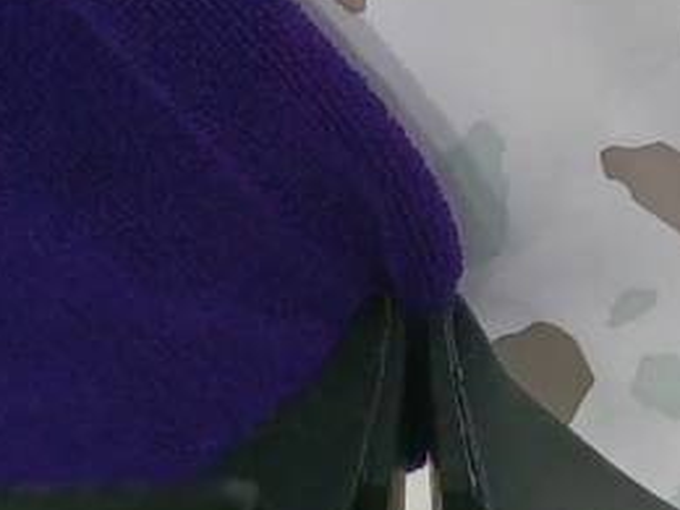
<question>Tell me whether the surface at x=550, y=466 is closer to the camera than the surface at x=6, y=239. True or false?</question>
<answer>True</answer>
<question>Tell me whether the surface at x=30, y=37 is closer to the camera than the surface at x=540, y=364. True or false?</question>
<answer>True</answer>
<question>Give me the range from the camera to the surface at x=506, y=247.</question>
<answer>Its depth is about 145 millimetres.</answer>
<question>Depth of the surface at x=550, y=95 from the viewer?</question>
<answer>About 130 millimetres from the camera.</answer>
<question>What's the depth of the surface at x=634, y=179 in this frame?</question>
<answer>I'd estimate 136 millimetres.</answer>
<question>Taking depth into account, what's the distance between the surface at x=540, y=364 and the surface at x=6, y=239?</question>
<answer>It comes to 80 millimetres.</answer>
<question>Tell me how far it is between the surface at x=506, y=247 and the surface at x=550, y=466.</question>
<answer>Around 63 millimetres.</answer>
